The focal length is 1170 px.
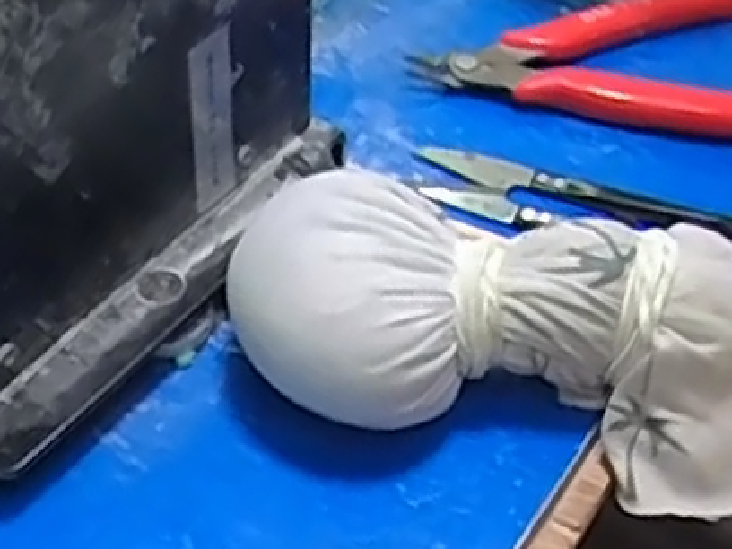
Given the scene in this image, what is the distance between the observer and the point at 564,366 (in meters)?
0.271

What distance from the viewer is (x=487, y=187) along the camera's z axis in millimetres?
339

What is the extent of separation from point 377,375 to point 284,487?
1.48 inches

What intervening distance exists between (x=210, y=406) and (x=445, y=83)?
0.141m

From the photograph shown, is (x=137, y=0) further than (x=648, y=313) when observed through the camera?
No

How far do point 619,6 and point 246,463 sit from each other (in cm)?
20.8

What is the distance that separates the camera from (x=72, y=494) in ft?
0.866

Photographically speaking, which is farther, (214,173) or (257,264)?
(214,173)

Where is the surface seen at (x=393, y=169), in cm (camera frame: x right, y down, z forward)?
(0.8, -3.1, 34.8)

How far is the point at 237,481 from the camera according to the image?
0.877 feet

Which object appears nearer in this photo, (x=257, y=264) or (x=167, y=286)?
(x=257, y=264)

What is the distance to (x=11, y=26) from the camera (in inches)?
8.29

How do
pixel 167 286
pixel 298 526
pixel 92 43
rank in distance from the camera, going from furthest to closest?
pixel 167 286, pixel 298 526, pixel 92 43

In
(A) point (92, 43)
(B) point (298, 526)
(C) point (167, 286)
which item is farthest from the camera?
(C) point (167, 286)

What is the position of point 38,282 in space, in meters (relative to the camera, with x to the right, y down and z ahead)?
(-0.073, 0.002, 0.260)

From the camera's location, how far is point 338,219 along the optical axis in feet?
0.851

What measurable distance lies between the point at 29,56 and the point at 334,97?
0.525ft

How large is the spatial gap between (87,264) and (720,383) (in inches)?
5.85

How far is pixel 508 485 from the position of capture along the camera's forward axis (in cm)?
27.1

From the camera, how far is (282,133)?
32.3cm

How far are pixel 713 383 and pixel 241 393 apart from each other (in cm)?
11.1

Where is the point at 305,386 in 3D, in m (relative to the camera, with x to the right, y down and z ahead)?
(-0.013, 0.025, 0.259)

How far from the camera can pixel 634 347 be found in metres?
0.265
